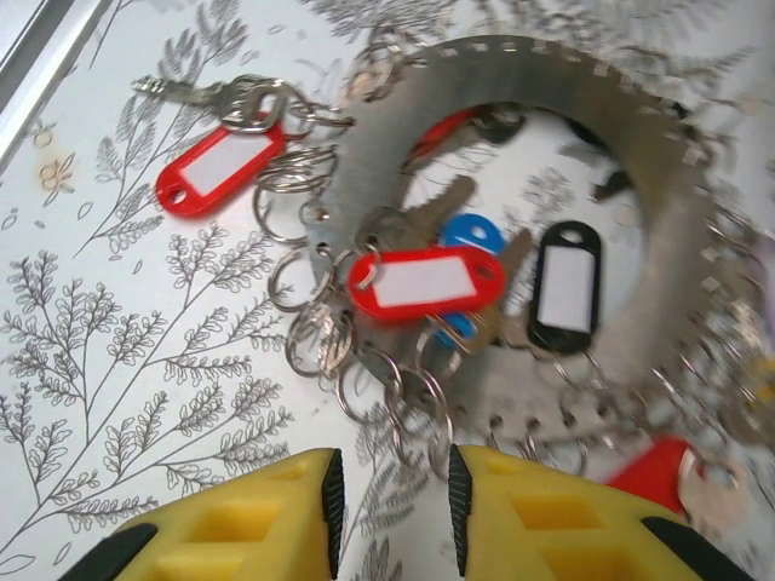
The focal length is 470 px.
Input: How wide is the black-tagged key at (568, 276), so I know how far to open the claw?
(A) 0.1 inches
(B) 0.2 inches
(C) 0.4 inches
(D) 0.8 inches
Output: D
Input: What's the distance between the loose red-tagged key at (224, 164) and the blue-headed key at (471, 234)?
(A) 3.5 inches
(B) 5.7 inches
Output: A
